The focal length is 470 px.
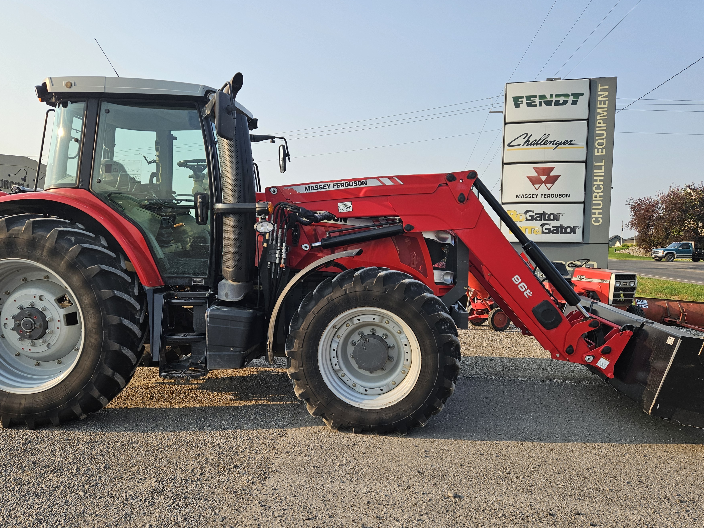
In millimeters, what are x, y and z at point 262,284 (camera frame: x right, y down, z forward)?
(-757, 178, 3998)

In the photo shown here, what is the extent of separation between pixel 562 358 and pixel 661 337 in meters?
0.71

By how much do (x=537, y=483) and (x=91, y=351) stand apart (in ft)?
10.3

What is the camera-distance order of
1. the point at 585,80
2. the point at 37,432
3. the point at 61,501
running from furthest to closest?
the point at 585,80 → the point at 37,432 → the point at 61,501

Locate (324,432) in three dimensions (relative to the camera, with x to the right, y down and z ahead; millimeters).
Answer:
(-203, 1244, 3469)

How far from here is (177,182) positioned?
4006 mm

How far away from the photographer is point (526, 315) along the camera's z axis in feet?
12.8

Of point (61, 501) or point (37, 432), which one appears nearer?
point (61, 501)

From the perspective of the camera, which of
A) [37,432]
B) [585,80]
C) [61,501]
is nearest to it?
[61,501]

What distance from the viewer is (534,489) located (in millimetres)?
2694

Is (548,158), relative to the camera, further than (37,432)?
Yes

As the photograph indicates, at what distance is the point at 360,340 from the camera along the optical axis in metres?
3.59

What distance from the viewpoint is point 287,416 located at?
377cm

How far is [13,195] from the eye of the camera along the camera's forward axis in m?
3.75

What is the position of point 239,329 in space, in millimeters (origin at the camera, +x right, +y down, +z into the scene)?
(-869, 510, 3630)

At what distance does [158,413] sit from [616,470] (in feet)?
10.9

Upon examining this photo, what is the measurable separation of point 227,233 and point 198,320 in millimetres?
755

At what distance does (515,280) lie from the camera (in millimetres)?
3886

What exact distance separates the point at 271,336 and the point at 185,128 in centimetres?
188

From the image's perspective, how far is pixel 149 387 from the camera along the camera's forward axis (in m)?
4.40

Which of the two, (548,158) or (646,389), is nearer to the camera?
(646,389)

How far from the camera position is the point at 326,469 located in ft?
9.43

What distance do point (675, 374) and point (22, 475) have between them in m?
4.28
